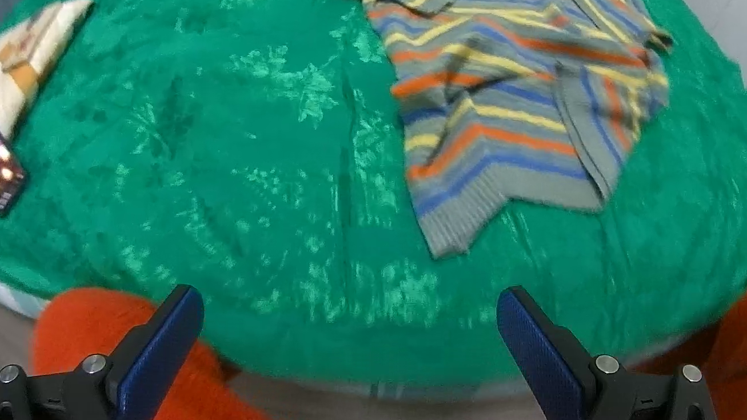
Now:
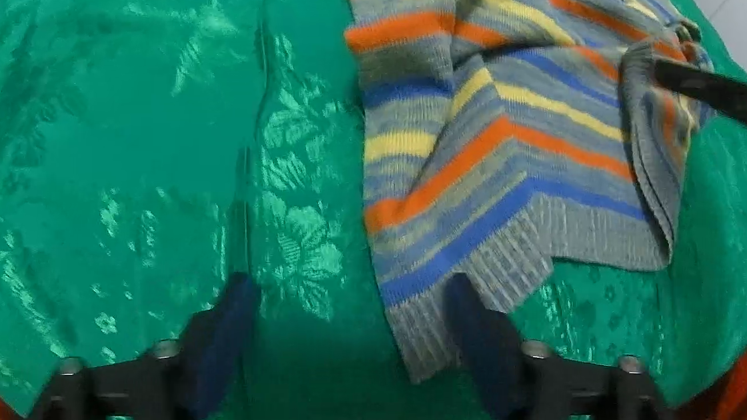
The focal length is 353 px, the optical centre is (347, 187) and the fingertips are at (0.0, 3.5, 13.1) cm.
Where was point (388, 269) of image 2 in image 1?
[418, 199]
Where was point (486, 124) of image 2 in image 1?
[467, 129]
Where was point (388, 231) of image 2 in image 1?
[417, 182]
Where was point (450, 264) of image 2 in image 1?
[449, 196]
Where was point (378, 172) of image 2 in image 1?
[411, 155]
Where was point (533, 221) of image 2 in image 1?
[493, 175]
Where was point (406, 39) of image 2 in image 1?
[421, 90]
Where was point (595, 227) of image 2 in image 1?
[542, 182]
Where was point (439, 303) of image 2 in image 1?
[443, 214]
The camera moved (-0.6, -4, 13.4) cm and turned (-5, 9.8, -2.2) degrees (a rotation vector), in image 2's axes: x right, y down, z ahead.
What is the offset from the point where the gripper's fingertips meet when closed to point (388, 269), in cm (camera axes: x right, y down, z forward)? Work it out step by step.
Same point in image 1: (418, 199)
Lens distortion: small
Without the rotation = (418, 199) rotated by (5, -9.8, 2.2) degrees = (357, 170)
Parallax in y = 170 - 269 = -99 px
Pixels from centre = 170 - 187 = -17 px
Depth = (focal length * move down - pixels from centre * move ahead) / parallax = (353 * (-4) - (-17) * 13.4) / (-99) = (-1412 - (-227.8)) / (-99) = -1184.2 / (-99) = 12.0 cm
Right of the camera = (x - centre x) * depth / focal length = (388 - 347) * 12.0 / 353 = 1.4 cm
Down from the camera = (y - centre y) * depth / focal length = (269 - 187) * 12.0 / 353 = 2.8 cm
From the fingertips = (right, down, depth) - fingertips = (1.4, 2.8, 12.0) - (0.0, 3.5, 13.1) = (1.4, -0.7, -1.1) cm
Between the fingers? yes
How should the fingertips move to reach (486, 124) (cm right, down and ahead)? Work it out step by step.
Same point in image 1: (467, 129)
Lens distortion: small
Without the rotation = (467, 129) rotated by (5, -9.8, 2.2) degrees = (407, 103)
Parallax in x = 407 - 486 = -79 px
Pixels from centre = 407 - 347 = 60 px
Depth = (focal length * move right - pixels from centre * move ahead) / parallax = (353 * (-0.6) - 60 * 13.4) / (-79) = (-211.8 - 804) / (-79) = -1015.8 / (-79) = 12.9 cm
Right of the camera ≈ 5.4 cm
Down from the camera ≈ -2.5 cm
From the fingertips = (right, down, depth) - fingertips = (5.4, -2.5, 12.9) - (0.0, 3.5, 13.1) = (5.4, -6.0, -0.2) cm
Between the fingers? no
